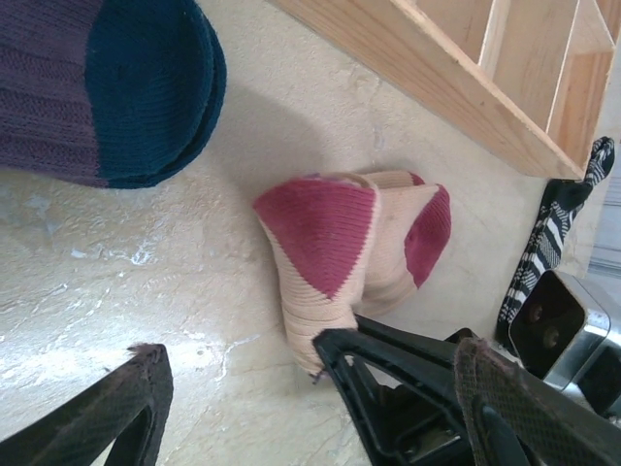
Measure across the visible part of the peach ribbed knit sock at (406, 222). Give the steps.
Physical span ~ 7.9 cm
Endpoints: (401, 300), (410, 174)
Span in pixels = sqrt((410 - 401)**2 + (300 - 174)**2) = 126 px
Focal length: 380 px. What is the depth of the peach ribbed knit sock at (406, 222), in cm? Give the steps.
Distance = focal length * physical span / span in pixels = 380 * 7.9 / 126 = 23.8 cm
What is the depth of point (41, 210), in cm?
12.2
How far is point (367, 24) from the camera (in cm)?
16.2
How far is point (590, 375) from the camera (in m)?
0.152
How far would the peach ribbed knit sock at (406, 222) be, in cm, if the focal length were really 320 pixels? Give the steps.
Distance = focal length * physical span / span in pixels = 320 * 7.9 / 126 = 20.1 cm
